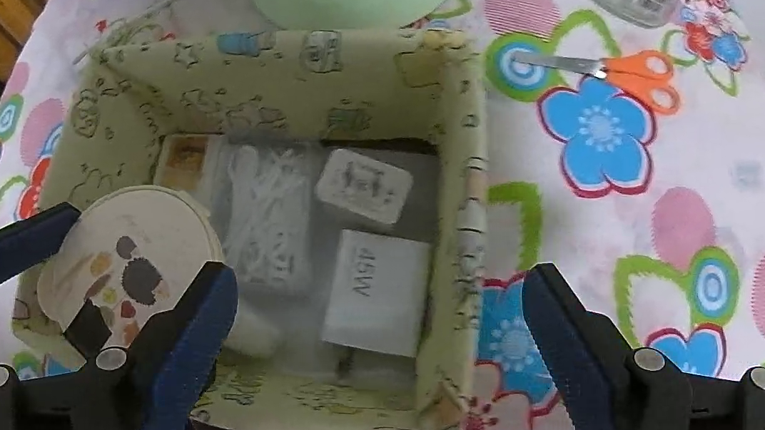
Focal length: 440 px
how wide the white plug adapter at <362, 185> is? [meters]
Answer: Approx. 0.026m.
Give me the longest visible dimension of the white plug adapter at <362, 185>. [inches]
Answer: Approx. 1.6in.
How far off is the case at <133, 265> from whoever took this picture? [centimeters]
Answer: Approx. 13.7cm.
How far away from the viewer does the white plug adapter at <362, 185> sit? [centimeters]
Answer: Approx. 19.8cm.
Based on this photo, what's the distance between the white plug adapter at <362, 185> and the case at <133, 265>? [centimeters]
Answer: Approx. 10.5cm.
